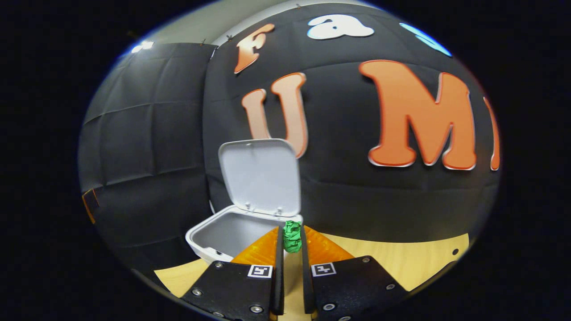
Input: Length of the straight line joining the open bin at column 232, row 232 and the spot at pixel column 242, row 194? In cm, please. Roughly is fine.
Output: 14 centimeters
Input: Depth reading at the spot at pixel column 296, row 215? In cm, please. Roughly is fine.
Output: 31 centimeters
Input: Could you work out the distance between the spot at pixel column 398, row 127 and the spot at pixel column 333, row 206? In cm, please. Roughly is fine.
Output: 35 centimeters
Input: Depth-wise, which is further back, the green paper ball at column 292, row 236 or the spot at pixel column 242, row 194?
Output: the spot at pixel column 242, row 194
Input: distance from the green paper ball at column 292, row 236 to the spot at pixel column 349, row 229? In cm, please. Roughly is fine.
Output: 46 centimeters
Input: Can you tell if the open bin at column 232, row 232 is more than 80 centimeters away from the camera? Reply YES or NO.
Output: NO
